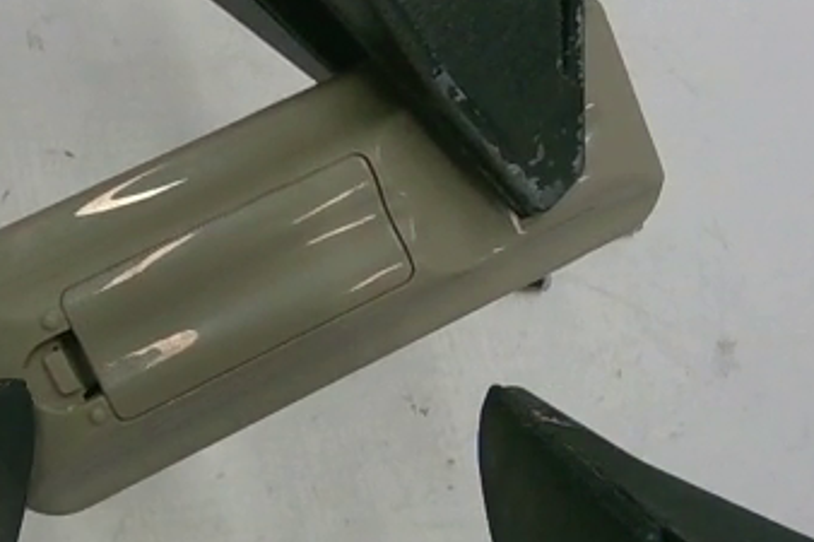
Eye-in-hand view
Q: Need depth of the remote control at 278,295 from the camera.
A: 15.5 centimeters
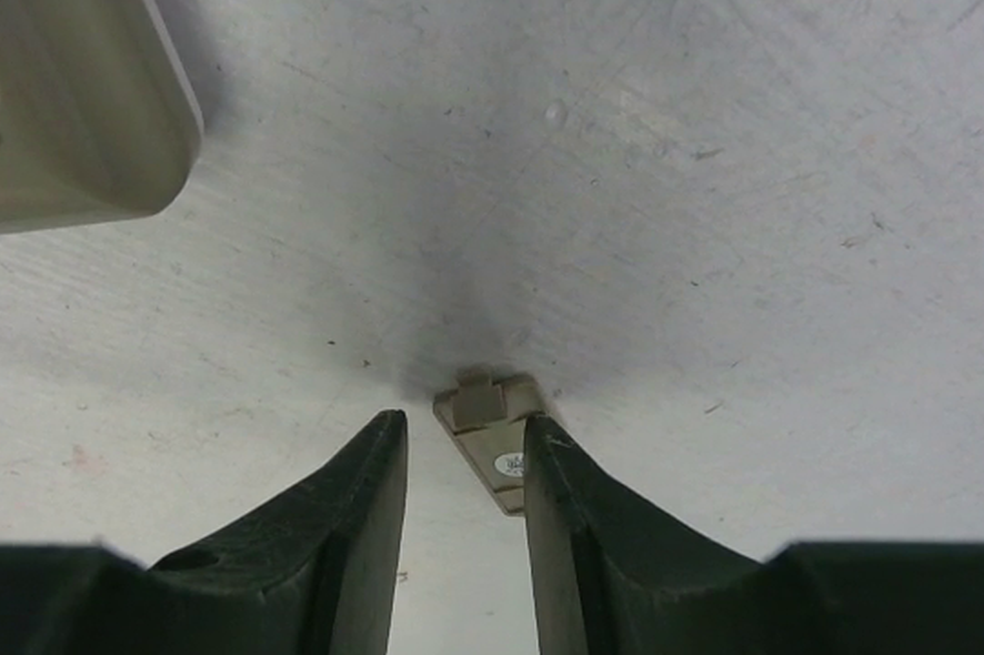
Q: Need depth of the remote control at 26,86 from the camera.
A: 7.7 centimeters
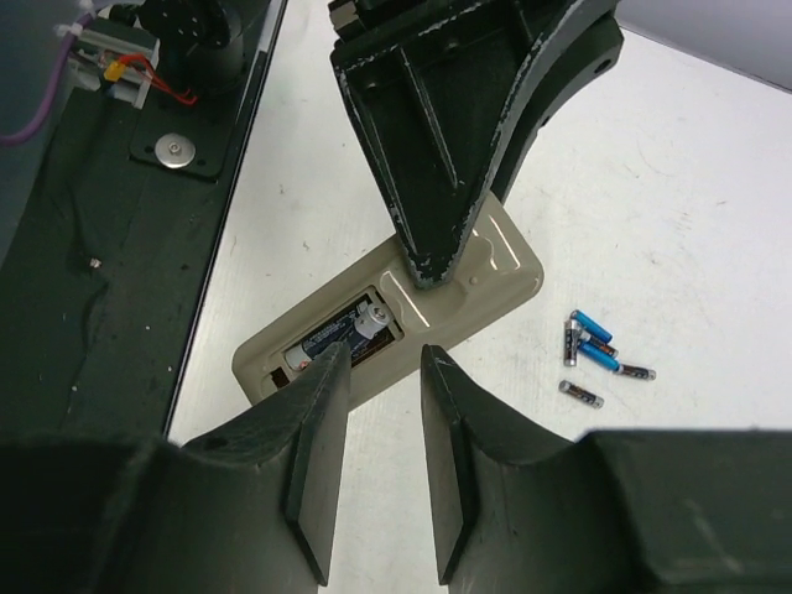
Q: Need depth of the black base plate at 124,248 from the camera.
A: 36.6 centimeters
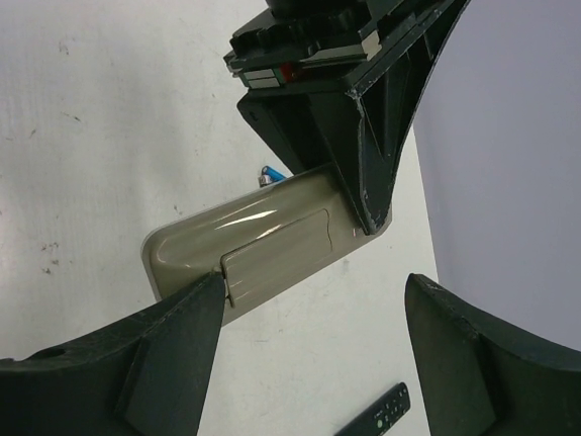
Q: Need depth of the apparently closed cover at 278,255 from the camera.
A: 16.4 centimeters
